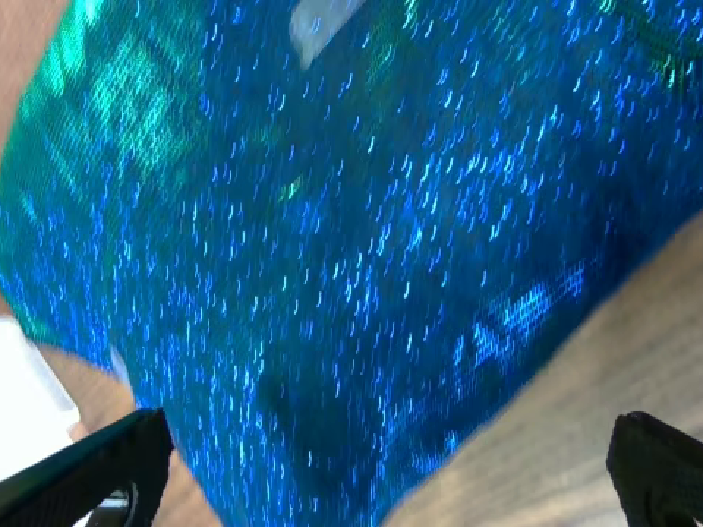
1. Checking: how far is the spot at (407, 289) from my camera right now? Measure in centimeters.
Close to 15.6 centimeters.
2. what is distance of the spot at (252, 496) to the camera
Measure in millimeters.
Looks like 199 millimeters.
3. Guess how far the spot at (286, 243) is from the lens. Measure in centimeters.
The camera is 17.4 centimeters from the spot at (286, 243).
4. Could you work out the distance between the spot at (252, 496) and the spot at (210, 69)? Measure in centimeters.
Estimated: 17.0 centimeters.
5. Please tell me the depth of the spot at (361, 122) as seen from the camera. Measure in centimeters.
It's about 15.6 centimeters away.
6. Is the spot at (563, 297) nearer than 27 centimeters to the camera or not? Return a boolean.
true
